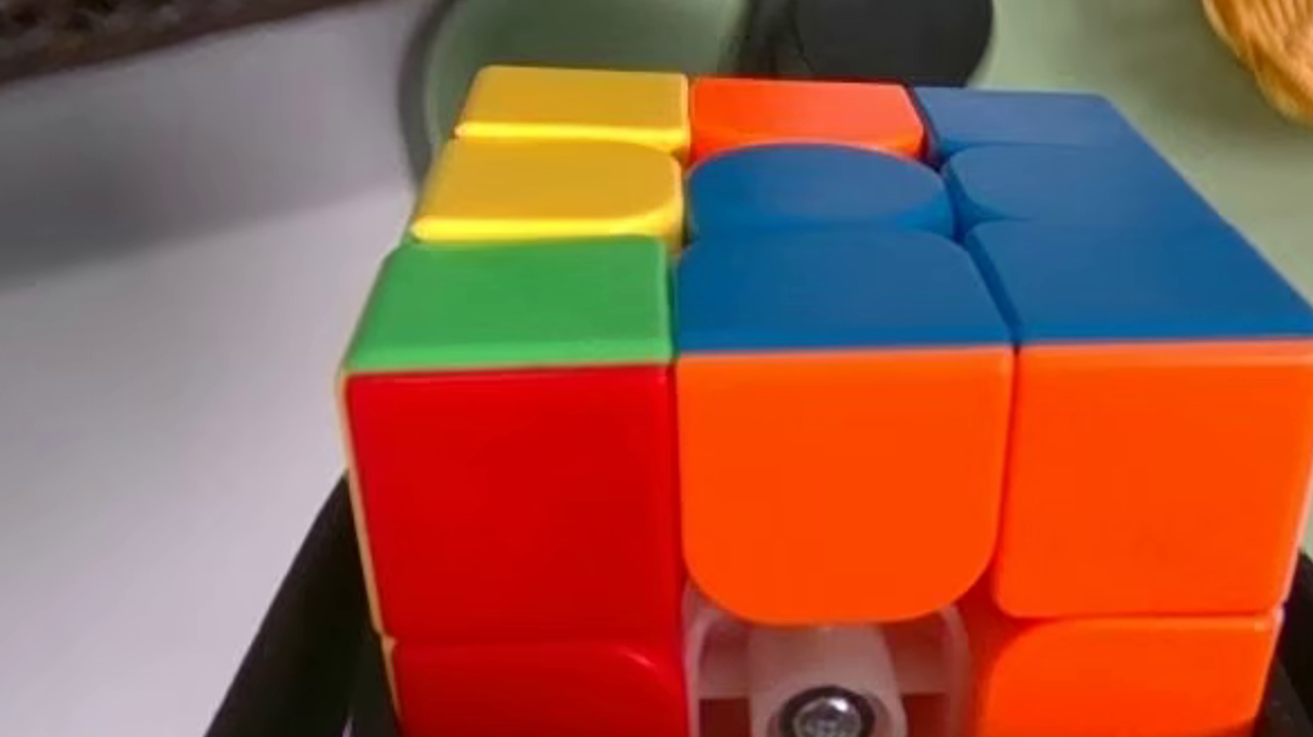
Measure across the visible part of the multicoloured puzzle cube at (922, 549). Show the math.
Real size: about 6.1 cm
Endpoints: (366, 549), (1296, 549)
Size in pixels = 1296 - 366 = 930 px
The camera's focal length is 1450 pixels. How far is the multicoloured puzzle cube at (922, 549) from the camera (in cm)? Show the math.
Distance = focal length * real size / size in pixels = 1450 * 6.1 / 930 = 9.5 cm
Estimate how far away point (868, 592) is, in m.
0.10
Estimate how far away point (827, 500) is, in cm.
9.3
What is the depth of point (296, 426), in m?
0.35
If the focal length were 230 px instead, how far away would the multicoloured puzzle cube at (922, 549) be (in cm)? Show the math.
Distance = focal length * real size / size in pixels = 230 * 6.1 / 930 = 1.5 cm
